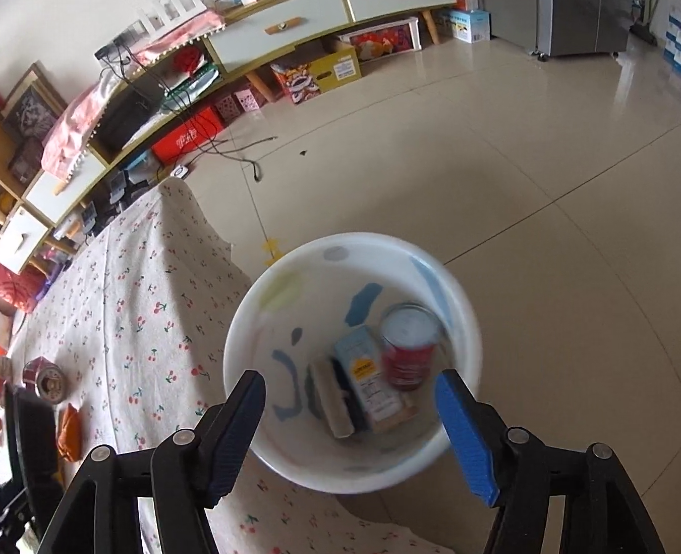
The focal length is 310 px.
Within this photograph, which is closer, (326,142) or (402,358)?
(402,358)

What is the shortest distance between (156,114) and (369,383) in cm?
114.0

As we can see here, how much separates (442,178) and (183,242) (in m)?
0.550

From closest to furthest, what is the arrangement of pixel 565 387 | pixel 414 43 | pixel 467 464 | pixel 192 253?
pixel 467 464
pixel 192 253
pixel 565 387
pixel 414 43

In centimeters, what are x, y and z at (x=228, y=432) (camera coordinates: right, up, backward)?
(-3.1, -4.2, -7.4)

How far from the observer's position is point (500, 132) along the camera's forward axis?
0.683m

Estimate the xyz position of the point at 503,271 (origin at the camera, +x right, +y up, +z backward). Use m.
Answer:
(0.296, 0.012, -0.512)

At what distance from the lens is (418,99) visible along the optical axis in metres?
0.826

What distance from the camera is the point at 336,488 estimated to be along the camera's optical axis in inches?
6.34

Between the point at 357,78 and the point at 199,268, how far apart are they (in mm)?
970

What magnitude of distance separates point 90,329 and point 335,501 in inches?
13.94

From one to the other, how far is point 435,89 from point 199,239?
862 millimetres

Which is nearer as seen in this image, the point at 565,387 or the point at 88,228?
the point at 565,387

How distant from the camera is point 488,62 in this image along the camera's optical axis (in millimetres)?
882

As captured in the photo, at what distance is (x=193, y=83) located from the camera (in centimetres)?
79.8

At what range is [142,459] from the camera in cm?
6.1

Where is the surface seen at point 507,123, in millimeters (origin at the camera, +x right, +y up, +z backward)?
(452, 430, -694)

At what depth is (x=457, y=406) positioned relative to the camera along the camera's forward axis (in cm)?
8.5

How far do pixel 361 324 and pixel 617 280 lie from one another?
52.3 cm

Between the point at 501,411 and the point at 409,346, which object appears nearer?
the point at 409,346

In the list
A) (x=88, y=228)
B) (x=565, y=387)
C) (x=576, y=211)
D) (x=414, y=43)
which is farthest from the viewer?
(x=414, y=43)

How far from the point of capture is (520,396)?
408 mm

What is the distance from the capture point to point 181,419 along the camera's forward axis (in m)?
0.201
